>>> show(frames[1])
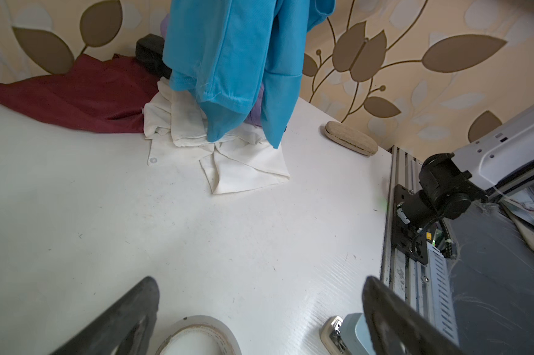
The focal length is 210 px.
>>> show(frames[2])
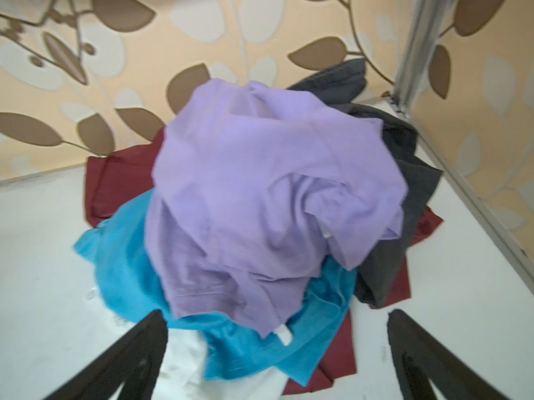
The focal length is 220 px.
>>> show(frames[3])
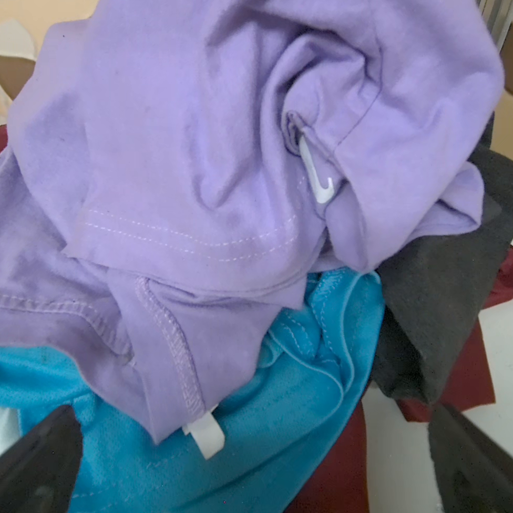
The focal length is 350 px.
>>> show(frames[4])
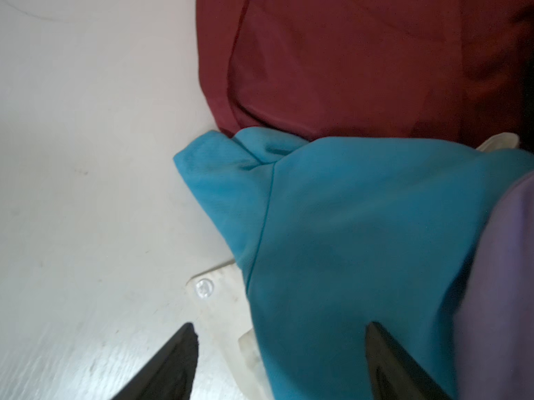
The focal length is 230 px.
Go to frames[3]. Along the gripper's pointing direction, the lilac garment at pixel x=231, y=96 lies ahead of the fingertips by 72 mm.
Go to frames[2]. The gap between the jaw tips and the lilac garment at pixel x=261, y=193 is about 96 mm.
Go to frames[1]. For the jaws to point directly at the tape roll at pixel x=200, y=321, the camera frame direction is down.
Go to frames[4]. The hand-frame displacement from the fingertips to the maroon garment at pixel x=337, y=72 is 40 mm to the right, 91 mm up and 109 mm forward.
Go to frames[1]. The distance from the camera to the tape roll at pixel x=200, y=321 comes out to 203 mm.
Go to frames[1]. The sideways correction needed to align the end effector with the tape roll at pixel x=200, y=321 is 59 mm to the left.
